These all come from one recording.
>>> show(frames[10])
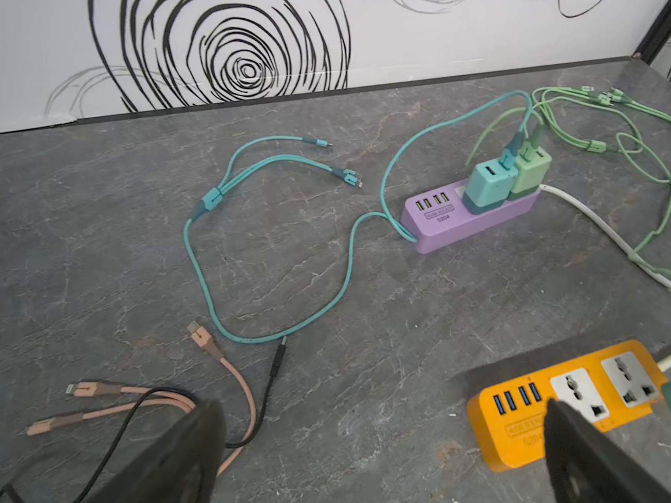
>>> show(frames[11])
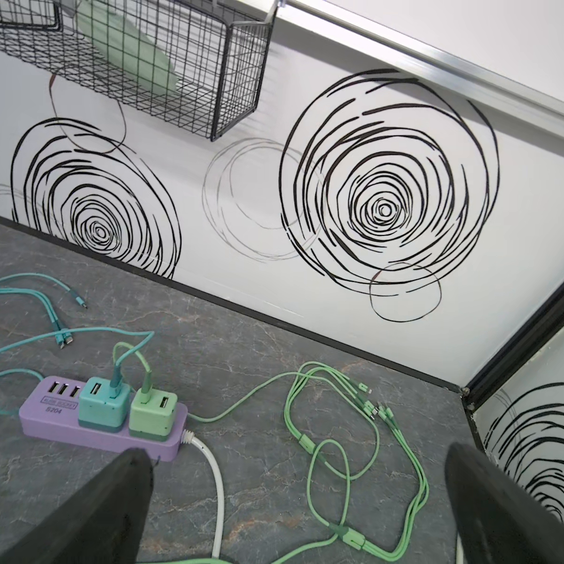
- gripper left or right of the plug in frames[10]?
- left
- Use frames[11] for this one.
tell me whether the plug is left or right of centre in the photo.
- left
